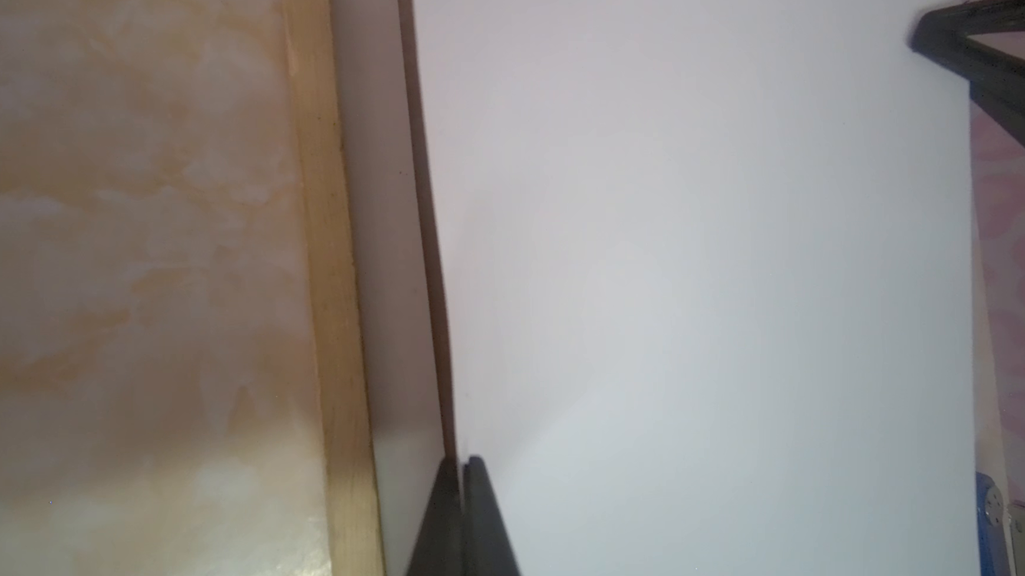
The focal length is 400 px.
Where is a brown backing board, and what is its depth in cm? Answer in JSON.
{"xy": [338, 330], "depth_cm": 13.9}
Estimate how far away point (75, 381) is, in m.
0.113
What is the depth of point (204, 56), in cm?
13.1
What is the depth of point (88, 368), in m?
0.114
